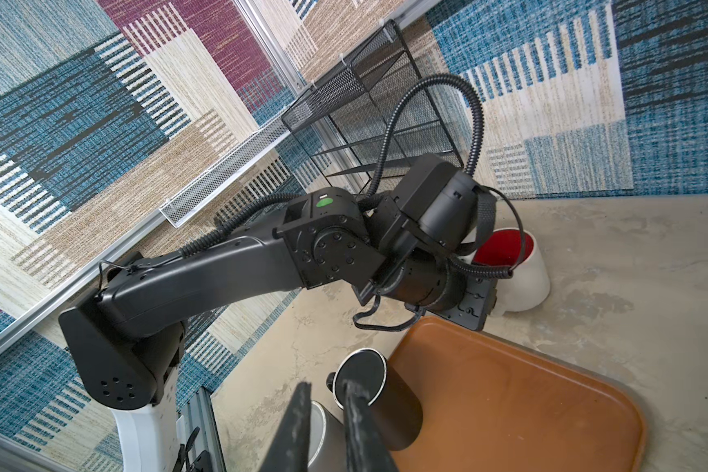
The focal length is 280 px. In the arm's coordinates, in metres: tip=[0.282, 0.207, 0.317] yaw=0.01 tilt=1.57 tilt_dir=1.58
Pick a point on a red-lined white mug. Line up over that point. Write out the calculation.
Red-lined white mug: pixel (523, 290)
Going straight down, the gripper lands: below the picture
Offset right in the picture ≈ 0.146 m
Offset up in the picture ≈ 0.232 m
Picture right, in the arm's axes = (cos(yaw), sin(yaw)) = (cos(0.01), sin(0.01)) = (1.000, 0.010)
Picture up, in the arm's axes = (-sin(yaw), cos(yaw)) = (-0.010, 1.000)
Move = offset right × picture right + offset up × picture up = 0.146 × (1.000, 0.010) + 0.232 × (-0.010, 1.000) = (0.144, 0.233) m
New position = tip + move = (0.282, 0.207) + (0.144, 0.233) = (0.426, 0.440) m
Distance to move = √(0.144² + 0.233²) = 0.274 m
Already lined up (within 0.02 m)? 0.274 ≥ 0.02, so no
